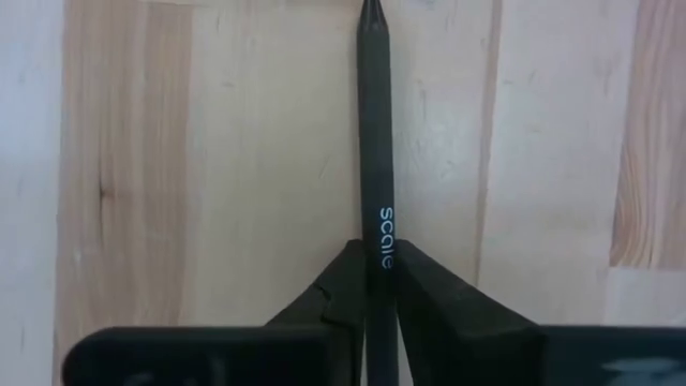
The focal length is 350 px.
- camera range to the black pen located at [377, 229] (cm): 8.9
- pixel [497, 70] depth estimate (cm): 9.4
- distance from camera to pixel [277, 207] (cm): 9.1
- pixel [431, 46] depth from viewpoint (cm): 9.0
